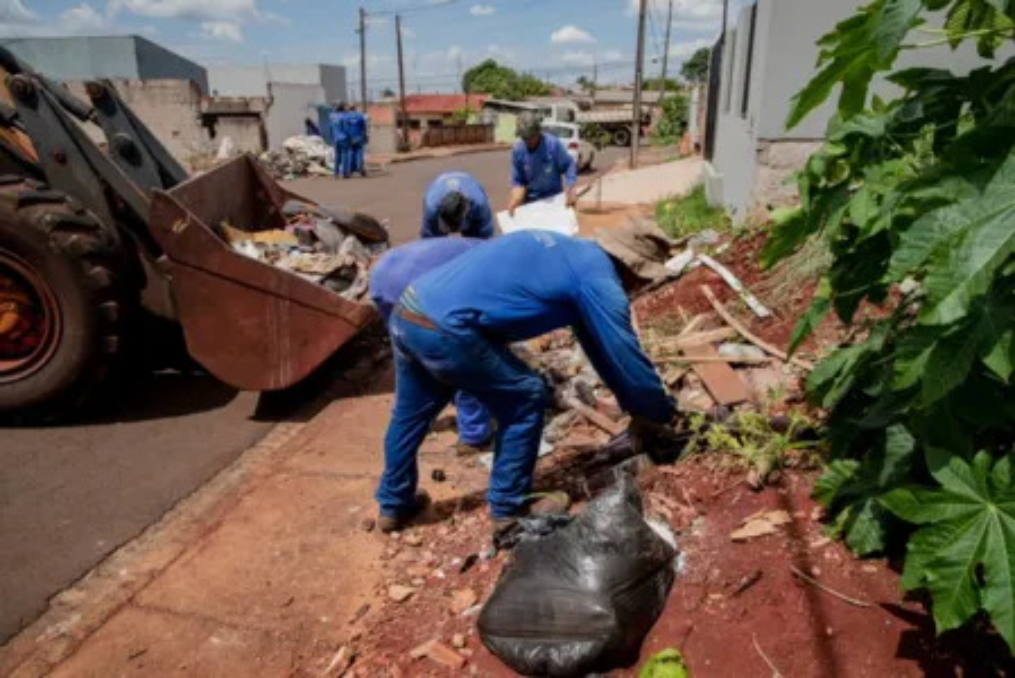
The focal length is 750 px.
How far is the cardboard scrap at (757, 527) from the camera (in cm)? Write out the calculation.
Edge pixels: (730, 533), (791, 517)
Actual span ~ 23.7 cm
Span in the image = sqrt((791 - 730)**2 + (533 - 517)**2) = 63 px
Distance = focal length * actual span / span in the image = 750 * 23.7 / 63 = 282.1 cm
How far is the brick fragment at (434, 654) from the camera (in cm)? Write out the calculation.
Edge pixels: (412, 649), (465, 663)
Actual span ~ 19.4 cm
Span in the image = sqrt((465 - 412)**2 + (663 - 649)**2) = 55 px
Distance = focal length * actual span / span in the image = 750 * 19.4 / 55 = 264.5 cm
